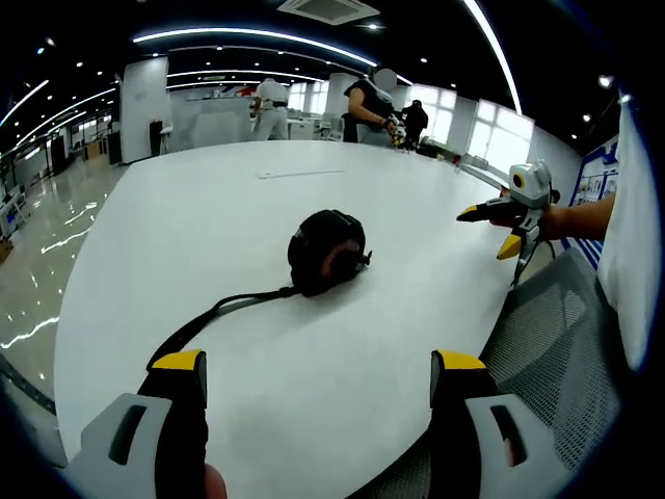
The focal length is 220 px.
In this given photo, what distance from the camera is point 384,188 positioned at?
2.024 feet

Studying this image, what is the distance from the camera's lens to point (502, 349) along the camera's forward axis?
0.202 meters

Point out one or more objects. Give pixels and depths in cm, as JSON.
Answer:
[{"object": "table", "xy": [416, 218], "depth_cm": 47.6}, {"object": "tape measure", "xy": [328, 251], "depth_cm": 20.7}]

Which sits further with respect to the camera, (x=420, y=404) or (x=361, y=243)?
(x=361, y=243)

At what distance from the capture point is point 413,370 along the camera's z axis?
0.182 metres

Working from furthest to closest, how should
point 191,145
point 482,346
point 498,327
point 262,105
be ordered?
point 262,105, point 191,145, point 498,327, point 482,346

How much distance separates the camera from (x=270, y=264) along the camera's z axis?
27.8 cm

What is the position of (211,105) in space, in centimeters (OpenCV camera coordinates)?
(-60.9, -77.4, 84.2)

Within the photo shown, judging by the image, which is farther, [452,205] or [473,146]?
[473,146]

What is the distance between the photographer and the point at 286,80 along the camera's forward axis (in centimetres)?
543.7

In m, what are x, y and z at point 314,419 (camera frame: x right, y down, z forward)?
(-0.011, 0.133, 0.139)

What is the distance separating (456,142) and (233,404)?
6294mm

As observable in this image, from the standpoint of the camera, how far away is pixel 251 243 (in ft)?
1.011

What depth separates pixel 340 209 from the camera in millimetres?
445

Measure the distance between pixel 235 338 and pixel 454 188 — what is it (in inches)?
40.28

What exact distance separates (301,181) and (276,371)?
48.6 cm

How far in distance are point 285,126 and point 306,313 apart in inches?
109.23

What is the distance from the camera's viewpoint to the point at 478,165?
395.4cm
